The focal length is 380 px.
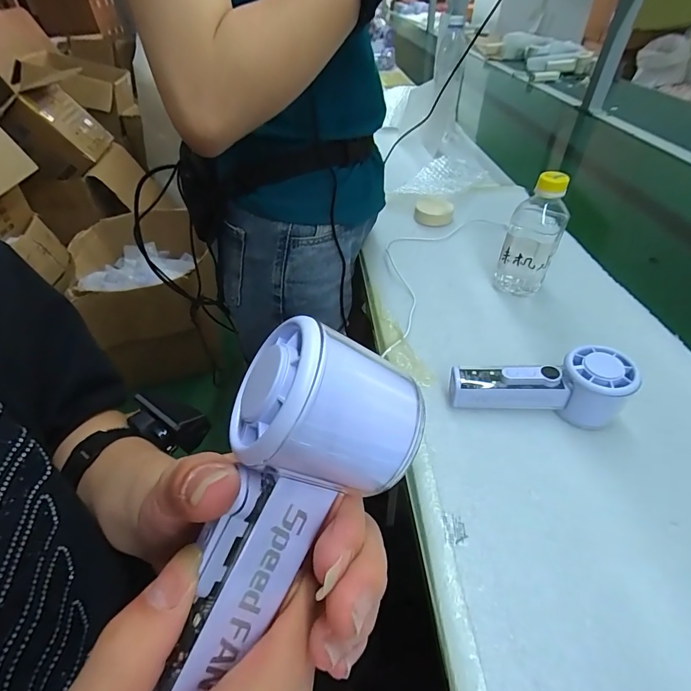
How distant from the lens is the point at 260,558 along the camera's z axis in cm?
14.0

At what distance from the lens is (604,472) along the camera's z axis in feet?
1.07

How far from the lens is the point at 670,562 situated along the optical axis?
0.28 meters

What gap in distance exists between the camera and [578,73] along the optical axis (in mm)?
1328

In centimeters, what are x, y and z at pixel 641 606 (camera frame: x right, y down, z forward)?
(20.0, 17.6, 25.8)

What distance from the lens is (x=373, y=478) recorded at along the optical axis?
15.2 centimetres

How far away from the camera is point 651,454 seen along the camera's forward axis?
0.34 m

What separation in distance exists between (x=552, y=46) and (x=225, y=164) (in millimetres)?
1598

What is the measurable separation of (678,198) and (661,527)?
33.38 inches

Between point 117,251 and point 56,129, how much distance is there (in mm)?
549

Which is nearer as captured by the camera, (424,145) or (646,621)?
(646,621)

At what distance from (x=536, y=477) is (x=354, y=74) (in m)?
0.45

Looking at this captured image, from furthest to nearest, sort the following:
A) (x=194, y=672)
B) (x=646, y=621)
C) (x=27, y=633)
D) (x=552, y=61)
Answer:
1. (x=552, y=61)
2. (x=646, y=621)
3. (x=27, y=633)
4. (x=194, y=672)

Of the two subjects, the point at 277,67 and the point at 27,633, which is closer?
the point at 27,633

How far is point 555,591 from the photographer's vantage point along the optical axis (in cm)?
26.5

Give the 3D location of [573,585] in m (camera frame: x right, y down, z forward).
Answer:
(0.160, 0.168, 0.268)

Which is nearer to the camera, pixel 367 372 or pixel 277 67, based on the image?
pixel 367 372

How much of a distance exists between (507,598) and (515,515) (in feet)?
0.20

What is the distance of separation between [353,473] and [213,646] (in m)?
0.08

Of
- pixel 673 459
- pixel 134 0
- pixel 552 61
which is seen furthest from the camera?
pixel 552 61

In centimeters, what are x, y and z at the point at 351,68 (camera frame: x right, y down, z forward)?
(0.7, -30.5, 42.2)

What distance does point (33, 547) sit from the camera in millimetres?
204

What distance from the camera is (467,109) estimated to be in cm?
114.5
